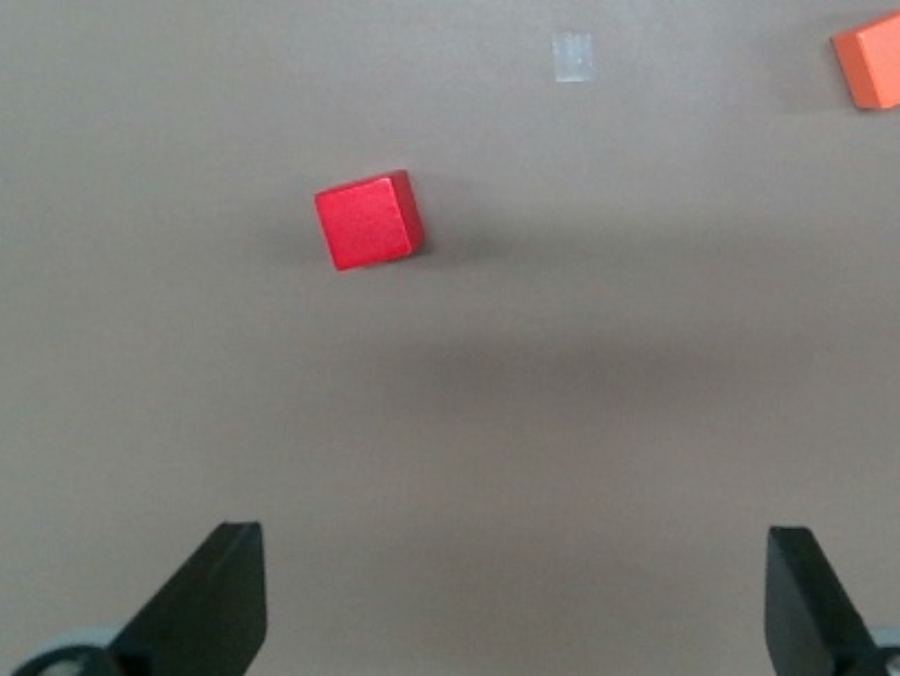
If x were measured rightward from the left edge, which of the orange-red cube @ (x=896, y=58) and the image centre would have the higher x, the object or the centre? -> the object
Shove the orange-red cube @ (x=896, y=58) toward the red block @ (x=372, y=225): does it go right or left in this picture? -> left
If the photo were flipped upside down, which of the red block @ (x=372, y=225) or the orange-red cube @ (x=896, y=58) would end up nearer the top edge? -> the red block
